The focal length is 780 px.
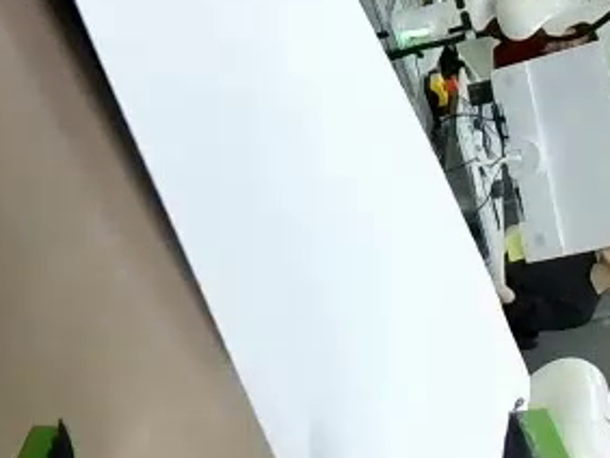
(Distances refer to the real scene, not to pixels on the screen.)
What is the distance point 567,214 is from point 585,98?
0.356 metres

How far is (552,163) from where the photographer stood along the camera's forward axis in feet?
7.558

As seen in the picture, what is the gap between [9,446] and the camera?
0.335 m

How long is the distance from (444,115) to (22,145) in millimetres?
2177

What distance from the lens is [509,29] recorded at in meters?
2.130

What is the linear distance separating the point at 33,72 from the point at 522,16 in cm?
195.0

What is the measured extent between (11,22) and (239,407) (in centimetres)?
31.0

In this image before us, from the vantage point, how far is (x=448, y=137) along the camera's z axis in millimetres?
2453

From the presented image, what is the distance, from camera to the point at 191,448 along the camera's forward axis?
0.486 metres

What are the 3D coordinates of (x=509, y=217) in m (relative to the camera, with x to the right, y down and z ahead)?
(0.663, -0.034, 2.482)

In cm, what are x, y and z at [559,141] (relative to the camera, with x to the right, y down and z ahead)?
(77.6, -25.9, 229.1)

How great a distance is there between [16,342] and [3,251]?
0.044 meters

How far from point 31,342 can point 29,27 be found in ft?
0.567

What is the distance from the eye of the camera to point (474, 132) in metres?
2.446

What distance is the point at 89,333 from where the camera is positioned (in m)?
0.408

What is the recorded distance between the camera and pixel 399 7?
2.187m

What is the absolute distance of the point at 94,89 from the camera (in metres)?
0.451

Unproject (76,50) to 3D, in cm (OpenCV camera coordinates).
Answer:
(-13.4, -10.5, 44.0)
